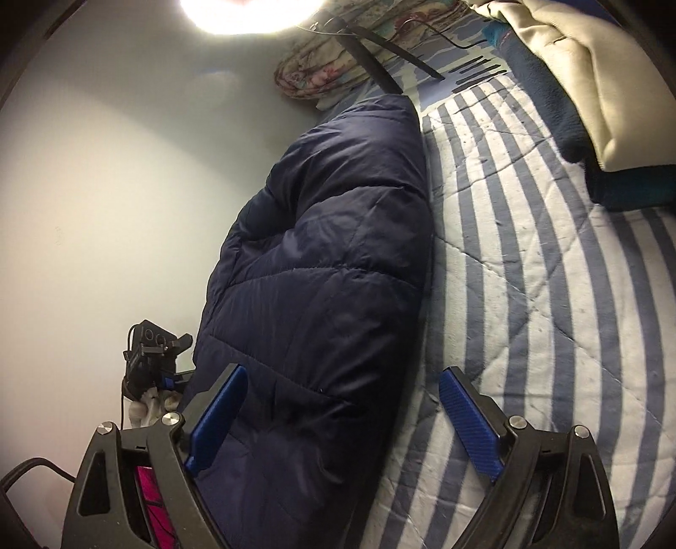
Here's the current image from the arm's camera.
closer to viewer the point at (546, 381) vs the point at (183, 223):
the point at (546, 381)
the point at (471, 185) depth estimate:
16.9cm
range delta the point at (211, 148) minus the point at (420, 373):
54.4cm
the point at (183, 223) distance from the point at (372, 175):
58.2cm
